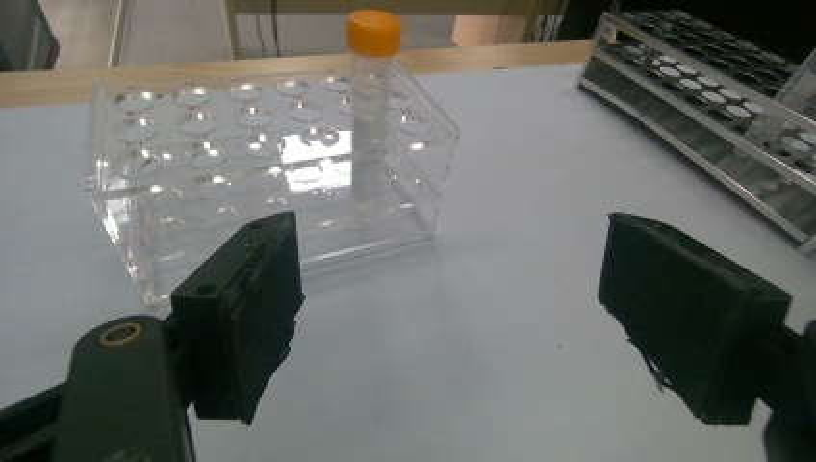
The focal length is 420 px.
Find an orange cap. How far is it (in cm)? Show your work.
Pixel: (372, 39)
Opposite edges: (347, 33), (399, 33)
Size in pixels = 399 - 347 = 52 px
Real size ≈ 2.0 cm
Distance = focal length · real size / size in pixels = 420 · 2.0 / 52 = 16.2 cm
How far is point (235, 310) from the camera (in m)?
0.07
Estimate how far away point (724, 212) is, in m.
0.31
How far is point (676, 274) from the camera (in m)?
0.08
